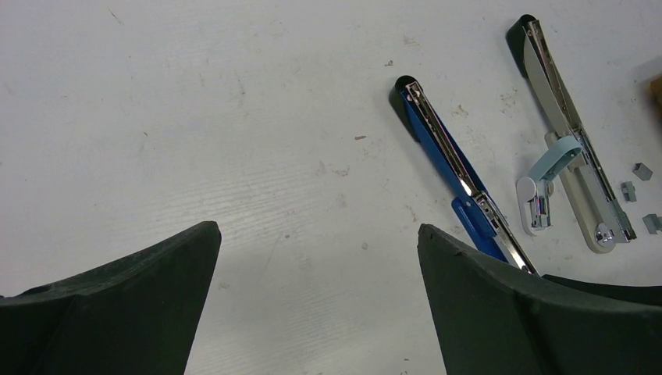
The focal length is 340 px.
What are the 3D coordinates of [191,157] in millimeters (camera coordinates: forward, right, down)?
(311, -127, -32)

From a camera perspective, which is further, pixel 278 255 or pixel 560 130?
pixel 560 130

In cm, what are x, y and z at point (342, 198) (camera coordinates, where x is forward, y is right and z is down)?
(33.7, 1.3, 0.6)

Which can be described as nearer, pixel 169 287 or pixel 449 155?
pixel 169 287

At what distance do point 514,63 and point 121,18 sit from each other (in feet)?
1.41

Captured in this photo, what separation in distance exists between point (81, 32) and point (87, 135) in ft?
0.32

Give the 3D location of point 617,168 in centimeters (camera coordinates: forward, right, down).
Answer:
(41.7, 36.1, -2.9)

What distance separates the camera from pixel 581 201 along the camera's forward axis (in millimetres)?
389

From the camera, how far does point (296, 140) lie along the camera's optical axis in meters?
0.34

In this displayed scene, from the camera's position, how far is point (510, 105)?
0.40 metres

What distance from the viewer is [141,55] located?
31.3cm

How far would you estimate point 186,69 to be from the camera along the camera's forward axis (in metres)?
0.32

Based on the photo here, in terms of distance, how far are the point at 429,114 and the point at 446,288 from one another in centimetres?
25.5

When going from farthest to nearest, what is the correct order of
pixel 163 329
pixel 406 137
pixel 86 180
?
pixel 406 137 > pixel 86 180 > pixel 163 329

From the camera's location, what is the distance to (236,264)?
30.7 centimetres

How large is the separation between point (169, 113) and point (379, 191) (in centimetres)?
21.5

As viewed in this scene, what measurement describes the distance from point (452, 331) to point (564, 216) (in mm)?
367

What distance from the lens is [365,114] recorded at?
354 mm

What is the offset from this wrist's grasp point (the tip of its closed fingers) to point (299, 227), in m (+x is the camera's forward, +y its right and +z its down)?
(0.175, -0.023, 0.018)

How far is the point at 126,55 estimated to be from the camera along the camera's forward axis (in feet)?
1.02

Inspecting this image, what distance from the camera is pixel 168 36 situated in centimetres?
32.1

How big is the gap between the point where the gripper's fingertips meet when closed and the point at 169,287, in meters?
0.07

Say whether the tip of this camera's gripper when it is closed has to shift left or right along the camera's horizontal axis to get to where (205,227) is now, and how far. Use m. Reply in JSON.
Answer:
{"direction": "left", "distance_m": 0.045}

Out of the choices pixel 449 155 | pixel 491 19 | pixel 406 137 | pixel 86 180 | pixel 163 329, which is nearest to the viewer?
pixel 163 329

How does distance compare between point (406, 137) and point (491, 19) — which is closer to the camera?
point (406, 137)

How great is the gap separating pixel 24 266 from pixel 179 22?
0.25m

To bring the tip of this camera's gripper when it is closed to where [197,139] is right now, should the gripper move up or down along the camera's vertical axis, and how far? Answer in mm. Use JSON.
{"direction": "up", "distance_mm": 66}
